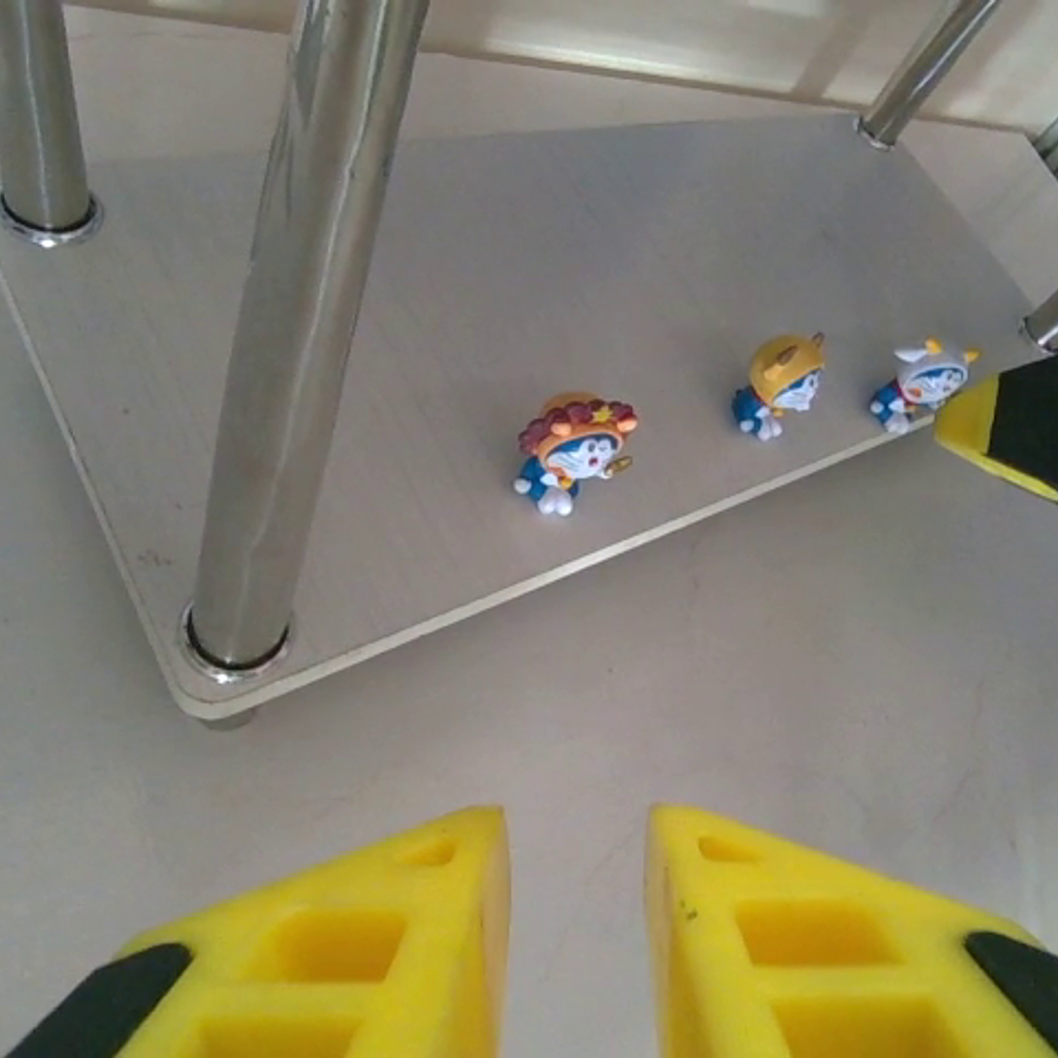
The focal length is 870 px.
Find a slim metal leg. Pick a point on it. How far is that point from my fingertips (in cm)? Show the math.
Where the fingertips would meet: pixel (577, 850), depth ≈ 9.4 cm
Slim metal leg: pixel (378, 56), depth ≈ 9.6 cm
Forward = object depth - fingertip depth = 9.6 - 9.4 = 0.2 cm
Right of the fingertips ≈ -2.2 cm
Down from the fingertips ≈ -8.7 cm
Straight-line distance = √(forward² + right² + down²) = √(0.2² + (-2.2)² + (-8.7)²) = 9.0 cm
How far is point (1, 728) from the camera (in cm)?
26.6
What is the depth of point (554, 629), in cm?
35.7
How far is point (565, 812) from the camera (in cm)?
32.2
